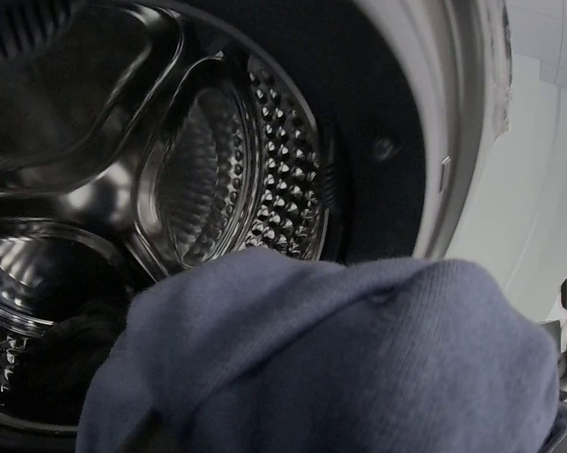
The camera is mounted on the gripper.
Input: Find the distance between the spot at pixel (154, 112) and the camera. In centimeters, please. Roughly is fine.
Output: 26 centimeters
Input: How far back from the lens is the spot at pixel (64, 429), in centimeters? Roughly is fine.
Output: 11 centimeters
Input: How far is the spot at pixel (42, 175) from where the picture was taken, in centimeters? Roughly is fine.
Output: 19 centimeters
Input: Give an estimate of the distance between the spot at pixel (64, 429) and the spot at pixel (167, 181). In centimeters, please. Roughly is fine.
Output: 30 centimeters
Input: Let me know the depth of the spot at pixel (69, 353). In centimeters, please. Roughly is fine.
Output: 17 centimeters
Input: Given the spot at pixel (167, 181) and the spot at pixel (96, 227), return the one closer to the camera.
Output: the spot at pixel (96, 227)
